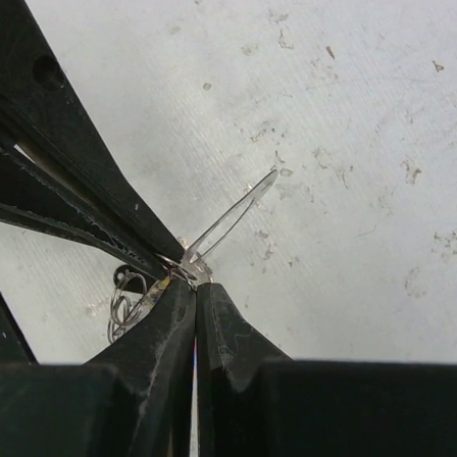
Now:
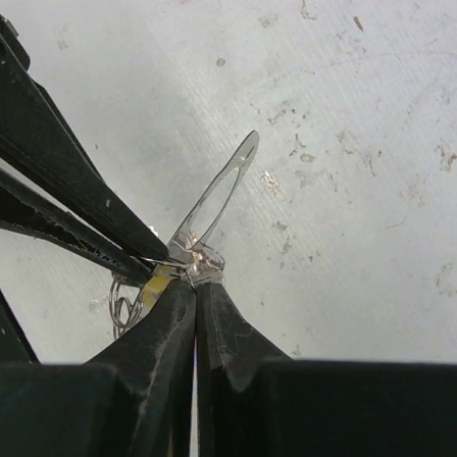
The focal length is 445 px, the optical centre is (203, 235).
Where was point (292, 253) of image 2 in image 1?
[273, 259]
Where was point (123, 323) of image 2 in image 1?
[121, 325]
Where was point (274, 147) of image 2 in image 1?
[256, 162]
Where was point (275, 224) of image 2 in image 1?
[258, 233]
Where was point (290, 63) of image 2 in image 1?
[269, 87]
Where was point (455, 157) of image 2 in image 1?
[419, 171]
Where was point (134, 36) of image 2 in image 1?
[128, 62]
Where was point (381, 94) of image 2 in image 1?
[351, 115]
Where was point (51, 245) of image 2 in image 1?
[50, 253]
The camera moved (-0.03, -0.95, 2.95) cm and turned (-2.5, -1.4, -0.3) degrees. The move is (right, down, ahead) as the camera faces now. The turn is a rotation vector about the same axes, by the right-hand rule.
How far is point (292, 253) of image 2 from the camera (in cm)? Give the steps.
In image 1: (273, 259)
Lens distortion: small
With the camera's turn undone = (273, 259) rotated by (2.5, 1.4, 0.3) degrees = (284, 240)
Disparity in y = 240 - 253 = -13 px
Pixels from centre = 240 - 235 = 5 px
Depth = (focal length * move down - pixels from centre * move ahead) / disparity = (445 * (-0.95) - 5 * 2.95) / (-13) = (-422.75 - 14.75) / (-13) = -437.5 / (-13) = 33.7 cm
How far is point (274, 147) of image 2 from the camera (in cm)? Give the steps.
In image 1: (256, 162)
Lens distortion: small
With the camera's turn undone = (256, 162) rotated by (2.5, 1.4, 0.3) degrees = (268, 142)
Disparity in x = 268 - 274 = -6 px, too small to triangulate
Depth ≈ 34.1 cm
